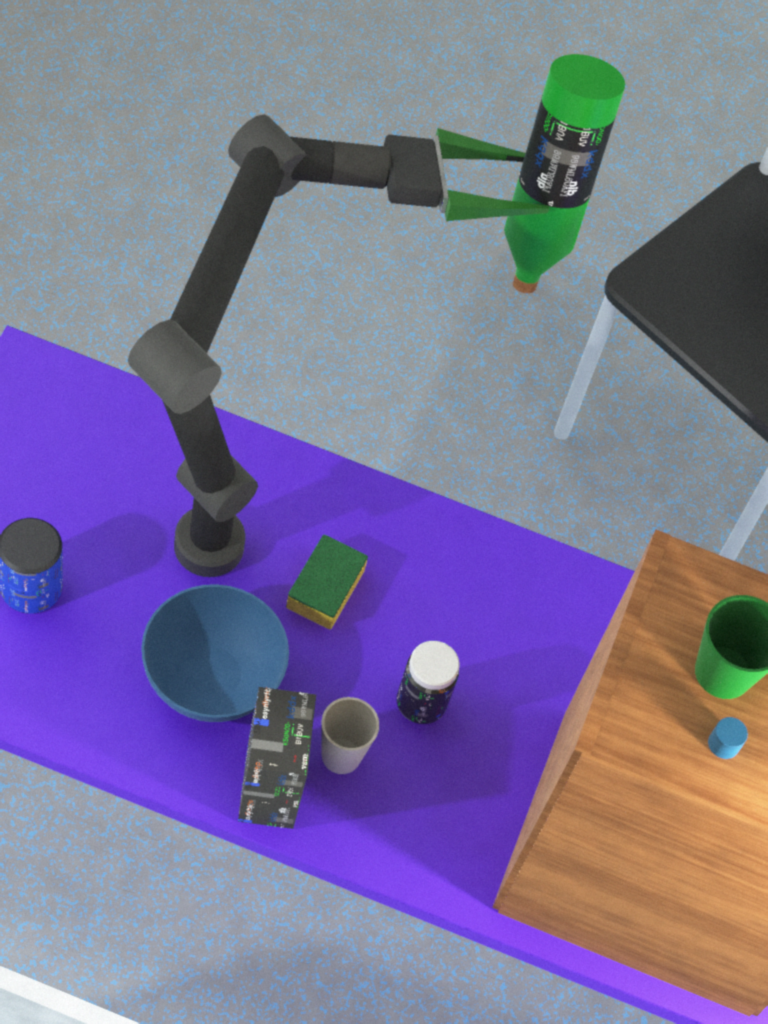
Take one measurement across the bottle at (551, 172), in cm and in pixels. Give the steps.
True span ≈ 8.5 cm
Edges: (523, 164), (593, 185)
Span in the image = √((593 − 523)² + (185 − 164)²) = 73 px
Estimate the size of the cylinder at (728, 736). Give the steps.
True span ≈ 4.1 cm
Edges: (716, 755), (739, 720)
Span in the image = √((739 − 716)² + (755 − 720)²) = 42 px
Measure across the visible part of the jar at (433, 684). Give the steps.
True span ≈ 6.0 cm
Edges: (403, 674), (452, 690)
Span in the image = √((452 − 403)² + (690 − 674)²) = 52 px
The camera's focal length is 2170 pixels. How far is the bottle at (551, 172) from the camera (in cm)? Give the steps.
Distance from the camera = focal length × true span ÷ span in the image = 2170 × 8.5 ÷ 73 = 252.7 cm
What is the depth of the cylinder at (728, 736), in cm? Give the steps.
Distance from the camera = focal length × true span ÷ span in the image = 2170 × 4.1 ÷ 42 = 211.8 cm
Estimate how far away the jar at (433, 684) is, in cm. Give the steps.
Distance from the camera = focal length × true span ÷ span in the image = 2170 × 6.0 ÷ 52 = 250.4 cm
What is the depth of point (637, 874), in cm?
225.5
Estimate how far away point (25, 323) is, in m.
3.876
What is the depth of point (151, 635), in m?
2.539
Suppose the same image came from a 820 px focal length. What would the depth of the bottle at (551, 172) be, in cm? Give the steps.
Distance from the camera = focal length × true span ÷ span in the image = 820 × 8.5 ÷ 73 = 95.5 cm
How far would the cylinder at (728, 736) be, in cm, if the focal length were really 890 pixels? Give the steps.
Distance from the camera = focal length × true span ÷ span in the image = 890 × 4.1 ÷ 42 = 86.9 cm
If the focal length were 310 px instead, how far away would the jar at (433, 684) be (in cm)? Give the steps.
Distance from the camera = focal length × true span ÷ span in the image = 310 × 6.0 ÷ 52 = 35.8 cm
